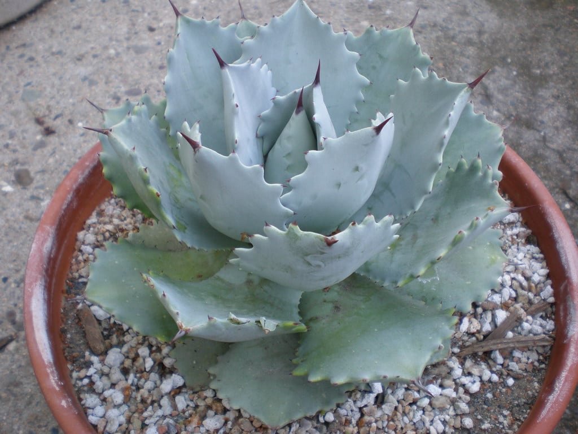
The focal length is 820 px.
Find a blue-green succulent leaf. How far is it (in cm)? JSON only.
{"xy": [314, 253], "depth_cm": 35.6}
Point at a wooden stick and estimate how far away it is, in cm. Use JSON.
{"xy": [506, 343], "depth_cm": 49.1}
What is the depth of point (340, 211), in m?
0.401
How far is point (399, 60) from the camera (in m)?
0.451
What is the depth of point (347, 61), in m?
0.425
